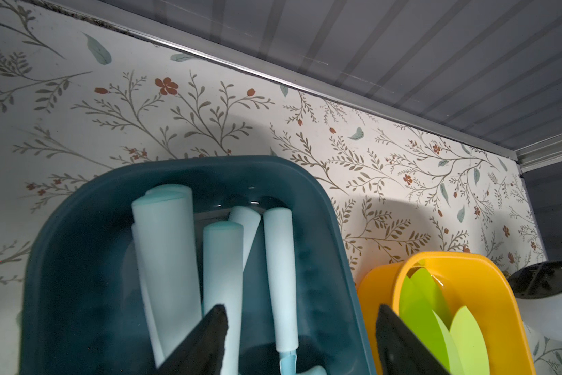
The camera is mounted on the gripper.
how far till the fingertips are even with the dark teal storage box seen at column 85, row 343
Approx. 18mm

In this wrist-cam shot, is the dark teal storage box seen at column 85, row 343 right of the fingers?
No

